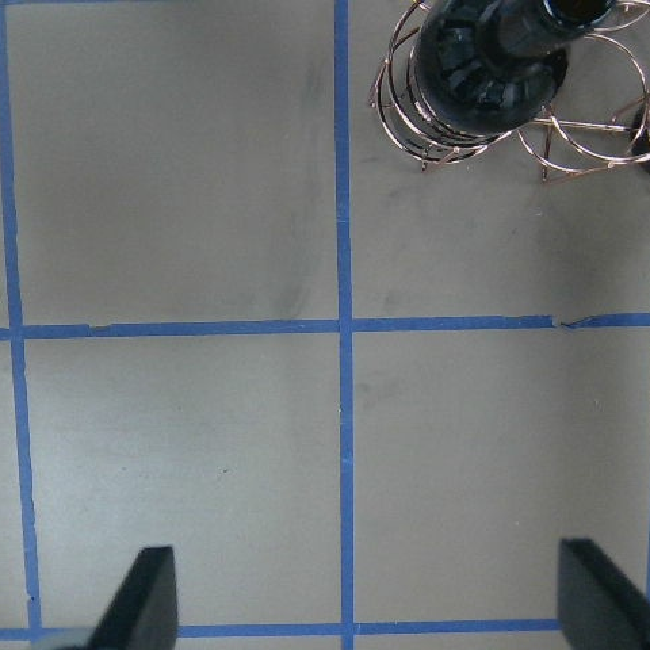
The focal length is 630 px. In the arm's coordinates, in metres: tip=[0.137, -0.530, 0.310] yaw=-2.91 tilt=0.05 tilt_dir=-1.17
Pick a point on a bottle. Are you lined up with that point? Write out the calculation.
Bottle: at (492, 60)
Where the gripper would land: (336, 383)
Offset right in the picture ≈ 0.064 m
Offset up in the picture ≈ 0.165 m
Picture right, in the arm's axes = (cos(yaw), sin(yaw)) = (cos(-2.91), sin(-2.91)) = (-0.973, -0.230)
Picture up, in the arm's axes = (-sin(yaw), cos(yaw)) = (0.230, -0.973)
Move = offset right × picture right + offset up × picture up = 0.064 × (-0.973, -0.230) + 0.165 × (0.230, -0.973) = (-0.024, -0.175) m
New position = tip + move = (0.137, -0.530) + (-0.024, -0.175) = (0.113, -0.705) m
Length of the move = √((-0.024)² + (-0.175)²) = 0.177 m
Lined up (within 0.02 m)? 0.177 ≥ 0.02, so no
